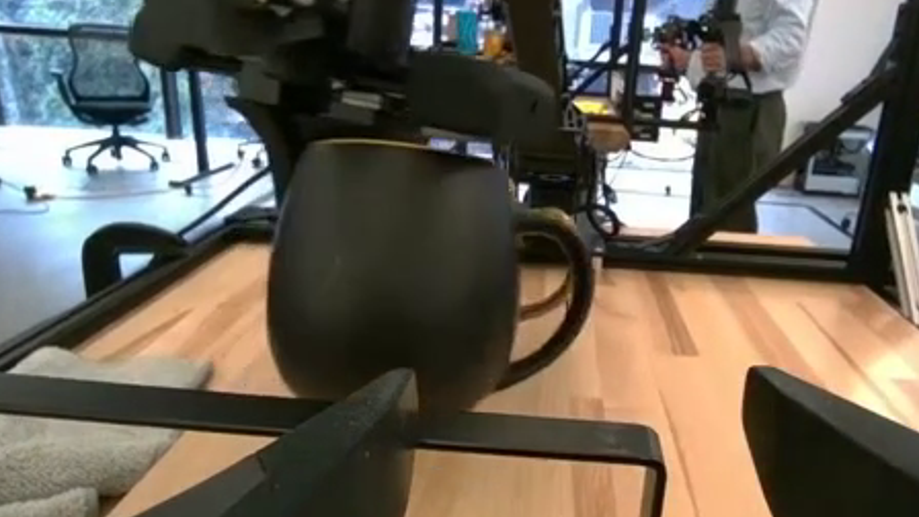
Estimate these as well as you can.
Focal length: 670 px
Which way is the dark mug, left or right of the gripper jaws?
=> left
In the wrist-mounted camera's picture, how far above or below the tool's aim does the grey cloth at (5,470) appear (centimeters)? A rough figure will do.
=> 14 cm down
what's the forward distance to the grey cloth at (5,470) from the fingertips along the gripper's pointing direction
Give it in centimeters. A rough figure will do.
=> 17 cm
left/right distance from the fingertips to the grey cloth at (5,470)
Give it in centimeters. A rough figure will do.
=> 26 cm left
How far must the jaws travel forward to reach the level of the dark mug (centimeters)? A rough figure will do.
=> 13 cm
